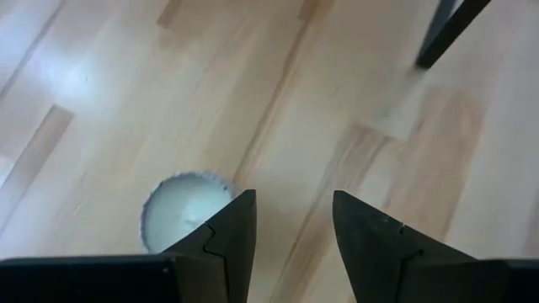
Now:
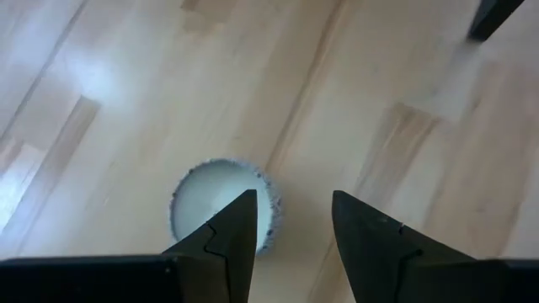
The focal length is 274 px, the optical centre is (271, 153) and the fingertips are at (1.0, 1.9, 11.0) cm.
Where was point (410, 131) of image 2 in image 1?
[364, 148]
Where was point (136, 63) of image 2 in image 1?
[111, 73]
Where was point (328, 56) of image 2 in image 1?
[293, 78]
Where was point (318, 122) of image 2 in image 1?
[283, 138]
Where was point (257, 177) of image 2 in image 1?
[223, 190]
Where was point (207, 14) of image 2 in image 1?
[181, 32]
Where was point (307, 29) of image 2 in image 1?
[275, 51]
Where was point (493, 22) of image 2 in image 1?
[436, 51]
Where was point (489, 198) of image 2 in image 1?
[430, 207]
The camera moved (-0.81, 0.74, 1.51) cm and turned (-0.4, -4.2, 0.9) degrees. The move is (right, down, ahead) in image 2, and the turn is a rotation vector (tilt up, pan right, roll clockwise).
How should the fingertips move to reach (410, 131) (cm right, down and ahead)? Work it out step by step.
Match in image 1: (364, 148)
Lens distortion: small
Without the rotation = (364, 148) rotated by (0.4, 4.2, -0.9) degrees = (387, 144)
Shift in x = 387 - 410 = -23 px
Pixels from centre = 387 - 271 = 116 px
Depth = (focal length * move right - pixels from centre * move ahead) / shift = (274 * (-0.81) - 116 * 1.51) / (-23) = (-221.94 - 175.16) / (-23) = -397.1 / (-23) = 17.3 cm
Right of the camera = (x - centre x) * depth / focal length = (410 - 271) * 17.3 / 274 = 8.8 cm
Down from the camera = (y - centre y) * depth / focal length = (131 - 153) * 17.3 / 274 = -1.4 cm
From the fingertips = (right, down, depth) - fingertips = (8.8, -1.4, 17.3) - (1.0, 1.9, 11.0) = (7.8, -3.3, 6.3) cm
Between the fingers? no
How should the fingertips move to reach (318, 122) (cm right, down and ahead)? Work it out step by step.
Match in image 1: (283, 138)
Lens distortion: small
Without the rotation = (283, 138) rotated by (0.4, 4.2, -0.9) degrees = (303, 136)
Shift in x = 303 - 318 = -15 px
Pixels from centre = 303 - 271 = 32 px
Depth = (focal length * move right - pixels from centre * move ahead) / shift = (274 * (-0.81) - 32 * 1.51) / (-15) = (-221.94 - 48.32) / (-15) = -270.26 / (-15) = 18.0 cm
Right of the camera = (x - centre x) * depth / focal length = (318 - 271) * 18.0 / 274 = 3.1 cm
Down from the camera = (y - centre y) * depth / focal length = (122 - 153) * 18.0 / 274 = -2.0 cm
From the fingertips = (right, down, depth) - fingertips = (3.1, -2.0, 18.0) - (1.0, 1.9, 11.0) = (2.1, -3.9, 7.0) cm
Between the fingers? no
